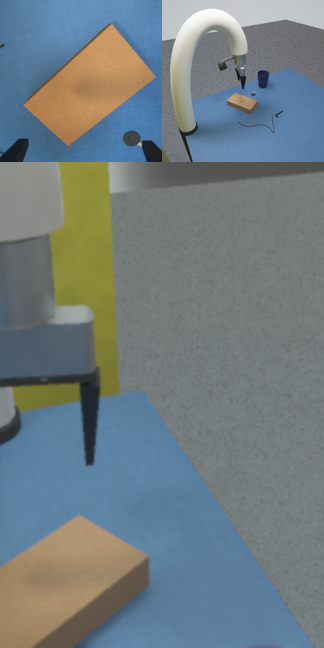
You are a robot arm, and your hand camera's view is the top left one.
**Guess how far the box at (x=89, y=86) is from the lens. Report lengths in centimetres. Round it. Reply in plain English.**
From where the picture was taken, the box at (x=89, y=86) is about 24 centimetres away.

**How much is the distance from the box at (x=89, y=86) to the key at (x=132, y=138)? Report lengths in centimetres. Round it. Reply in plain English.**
The distance of the box at (x=89, y=86) from the key at (x=132, y=138) is about 13 centimetres.

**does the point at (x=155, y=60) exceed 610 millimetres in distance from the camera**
Nope

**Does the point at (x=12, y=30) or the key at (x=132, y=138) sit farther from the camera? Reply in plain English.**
Comparing the key at (x=132, y=138) and the point at (x=12, y=30), the more distant object is the key at (x=132, y=138).

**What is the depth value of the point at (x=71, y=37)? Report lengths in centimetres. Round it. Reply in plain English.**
In camera coordinates, the point at (x=71, y=37) has a depth of 26 centimetres.

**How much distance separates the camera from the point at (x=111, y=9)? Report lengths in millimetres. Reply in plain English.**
The camera sees the point at (x=111, y=9) at a depth of 247 millimetres.

